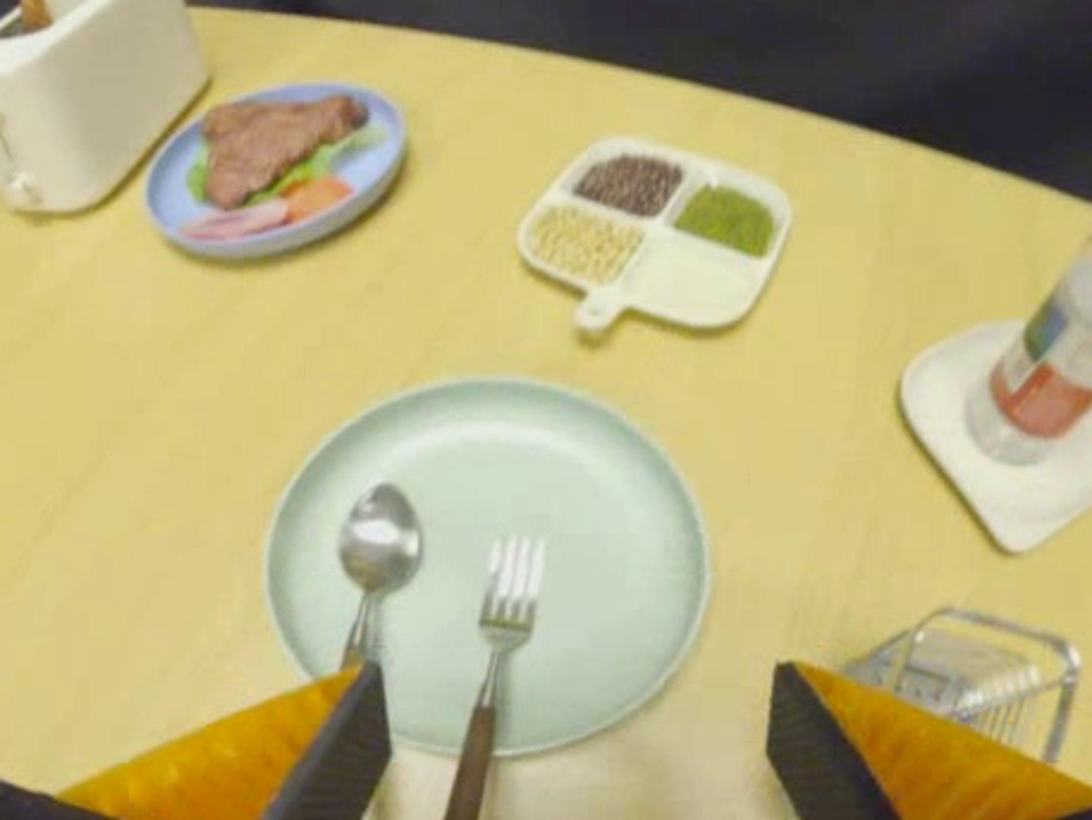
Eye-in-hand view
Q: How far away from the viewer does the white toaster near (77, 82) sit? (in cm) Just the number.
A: 40.9
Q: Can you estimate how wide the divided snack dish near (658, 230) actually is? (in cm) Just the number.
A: 16.2
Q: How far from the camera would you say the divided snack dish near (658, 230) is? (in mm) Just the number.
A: 495
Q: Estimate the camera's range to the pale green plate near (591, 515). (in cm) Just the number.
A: 35.7
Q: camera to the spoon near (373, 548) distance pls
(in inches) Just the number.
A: 13.0
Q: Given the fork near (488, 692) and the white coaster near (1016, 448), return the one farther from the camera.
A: white coaster
